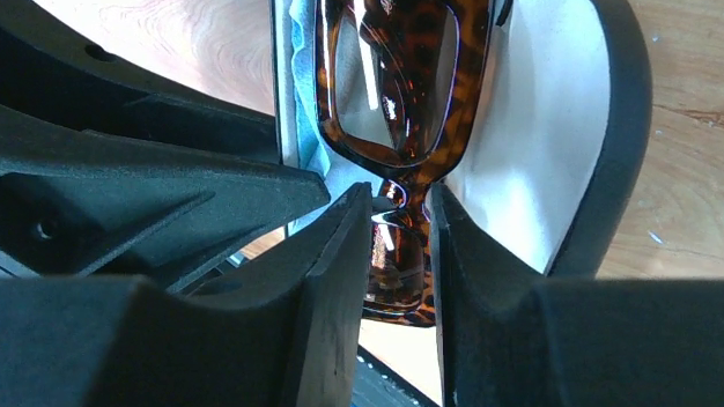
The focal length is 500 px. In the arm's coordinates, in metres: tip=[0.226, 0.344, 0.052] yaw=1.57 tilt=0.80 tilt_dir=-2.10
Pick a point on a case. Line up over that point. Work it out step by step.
Case: pixel (541, 179)
Going straight down, the gripper lands at: (400, 195)
Error right in the image ≈ 0.040 m
Error up in the image ≈ 0.018 m
Image right, in the arm's axes = (cos(yaw), sin(yaw)) = (cos(1.57), sin(1.57)) = (0.001, 1.000)
Image up, in the arm's axes = (-sin(yaw), cos(yaw)) = (-1.000, 0.001)
Move = error right · image right + error up · image up = 0.040 · (0.001, 1.000) + 0.018 · (-1.000, 0.001) = (-0.018, 0.040) m
Goal = tip + move = (0.226, 0.344) + (-0.018, 0.040) = (0.208, 0.384) m
Length of the move = √((-0.018)² + 0.040²) = 0.044 m
Lined up already (within 0.02 m)? 0.044 ≥ 0.02, so no
